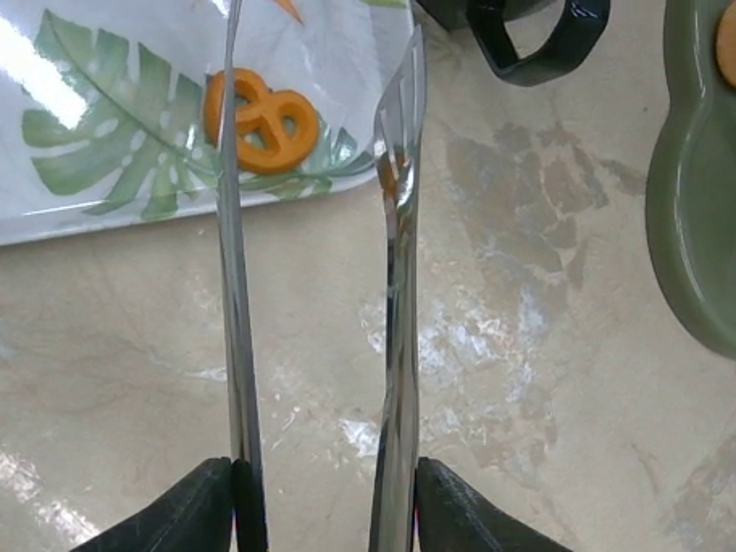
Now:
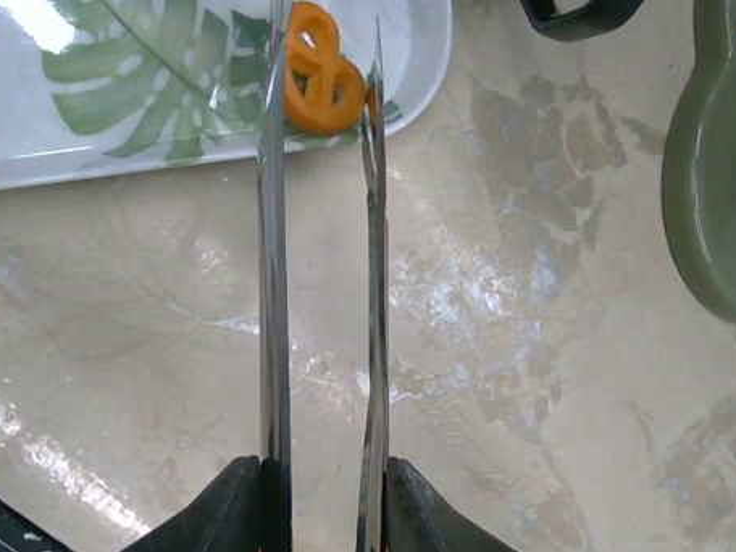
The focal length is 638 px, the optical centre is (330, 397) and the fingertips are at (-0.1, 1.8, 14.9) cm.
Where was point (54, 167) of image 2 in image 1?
[33, 226]
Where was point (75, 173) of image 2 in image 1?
[51, 231]
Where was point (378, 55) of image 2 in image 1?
[351, 112]
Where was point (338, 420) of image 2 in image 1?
[325, 469]
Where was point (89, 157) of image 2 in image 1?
[67, 215]
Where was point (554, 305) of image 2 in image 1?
[544, 347]
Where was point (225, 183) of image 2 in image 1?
[201, 236]
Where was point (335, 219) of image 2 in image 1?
[314, 268]
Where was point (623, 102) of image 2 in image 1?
[601, 145]
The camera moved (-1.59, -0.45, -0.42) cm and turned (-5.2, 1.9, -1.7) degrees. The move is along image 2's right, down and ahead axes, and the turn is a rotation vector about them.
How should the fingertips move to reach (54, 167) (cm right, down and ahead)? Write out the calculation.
Match in image 1: (33, 226)
Lens distortion: small
Corrected for the turn = (33, 226) rotated by (5.2, -1.9, 1.7) degrees = (4, 149)
Parallax in x = 4 - 54 = -50 px
Pixels from centre = 4 - 330 = -326 px
Depth = (focal length * move right - pixels from centre * move ahead) / parallax = (638 * (-1.59) - (-326) * (-0.42)) / (-50) = (-1014.42 - 136.92) / (-50) = -1151.34 / (-50) = 23.0 cm
Right of the camera ~ -10.1 cm
Down from the camera ~ -8.4 cm
Offset = (right, down, depth) - fingertips = (-10.1, -8.4, 23.0) - (-0.1, 1.8, 14.9) = (-10.0, -10.2, 8.1) cm
Between the fingers? no
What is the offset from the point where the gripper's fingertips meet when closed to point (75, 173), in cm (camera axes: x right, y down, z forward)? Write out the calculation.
Match in image 1: (51, 231)
Lens distortion: small
Corrected for the turn = (51, 231) rotated by (5.2, -1.9, 1.7) degrees = (23, 155)
Parallax in x = 23 - 75 = -52 px
Pixels from centre = 23 - 330 = -307 px
Depth = (focal length * move right - pixels from centre * move ahead) / parallax = (638 * (-1.59) - (-307) * (-0.42)) / (-52) = (-1014.42 - 128.94) / (-52) = -1143.36 / (-52) = 22.0 cm
Right of the camera ~ -8.9 cm
Down from the camera ~ -7.8 cm
Offset = (right, down, depth) - fingertips = (-8.9, -7.8, 22.0) - (-0.1, 1.8, 14.9) = (-8.8, -9.6, 7.1) cm
Between the fingers? no
